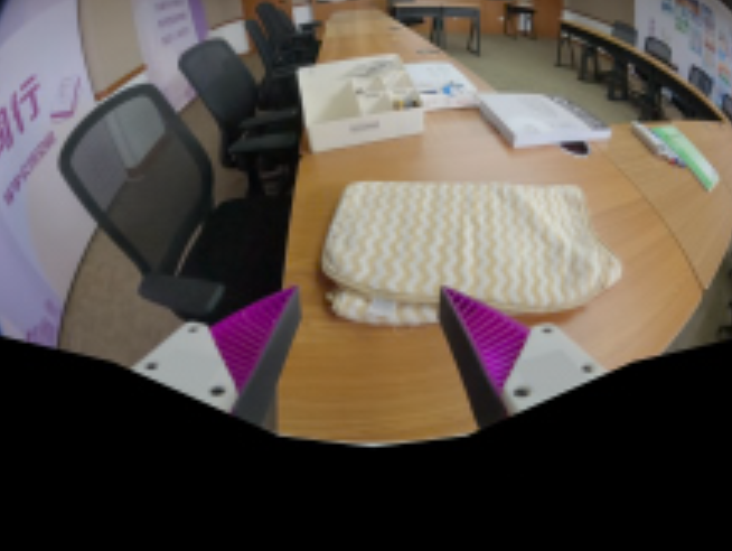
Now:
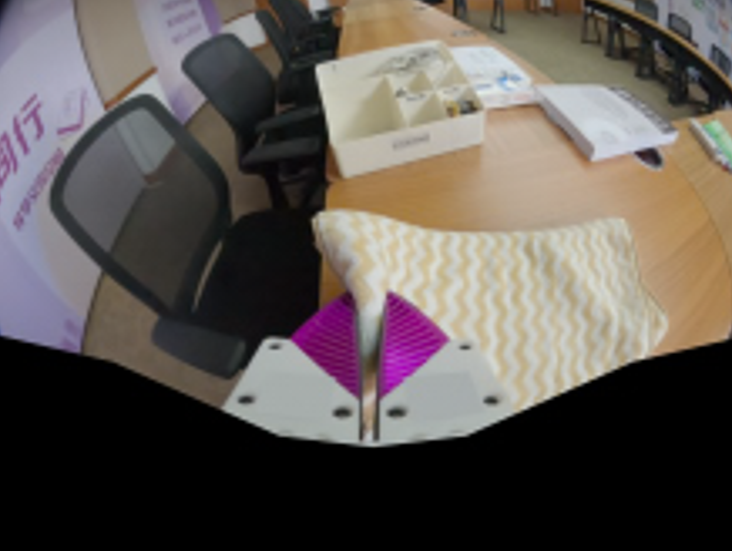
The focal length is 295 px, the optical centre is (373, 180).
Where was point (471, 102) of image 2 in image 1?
[415, 101]
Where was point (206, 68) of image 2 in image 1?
[199, 66]
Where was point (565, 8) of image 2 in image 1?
[544, 32]
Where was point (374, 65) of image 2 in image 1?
[343, 71]
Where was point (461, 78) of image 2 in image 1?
[408, 83]
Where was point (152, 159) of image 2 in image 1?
[150, 140]
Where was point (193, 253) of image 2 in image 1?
[177, 228]
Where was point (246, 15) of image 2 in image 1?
[234, 22]
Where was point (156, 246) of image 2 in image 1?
[147, 216]
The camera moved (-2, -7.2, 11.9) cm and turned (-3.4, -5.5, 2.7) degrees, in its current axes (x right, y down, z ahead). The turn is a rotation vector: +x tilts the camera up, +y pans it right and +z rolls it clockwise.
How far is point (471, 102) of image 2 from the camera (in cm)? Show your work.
In image 1: (415, 101)
Lens distortion: too large to triangulate
Depth by eye ≈ 40.4 cm
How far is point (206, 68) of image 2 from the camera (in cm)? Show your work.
In image 1: (199, 66)
Lens distortion: too large to triangulate
Depth by eye ≈ 90.9 cm
